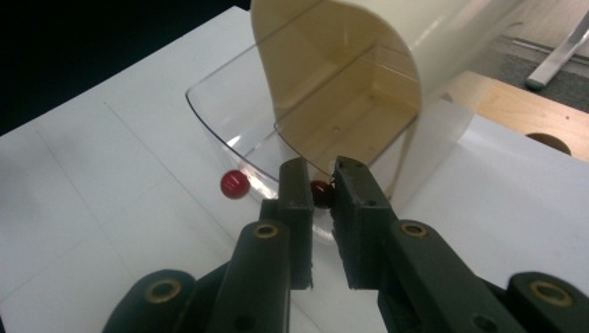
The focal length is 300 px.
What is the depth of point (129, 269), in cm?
29.5
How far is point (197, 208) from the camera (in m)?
0.326
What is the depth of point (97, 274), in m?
0.296
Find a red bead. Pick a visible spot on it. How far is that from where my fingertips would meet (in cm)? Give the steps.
Where the fingertips would meet: pixel (317, 183), depth ~ 11.2 cm
Red bead: pixel (234, 181), depth ~ 16.9 cm
Forward = object depth - fingertip depth = 16.9 - 11.2 = 5.7 cm
Right of the fingertips ~ -4.2 cm
Down from the fingertips ~ 0.2 cm
Total distance = sqrt(forward**2 + right**2 + down**2) = sqrt(5.7**2 + (-4.2)**2 + 0.2**2) = 7.1 cm
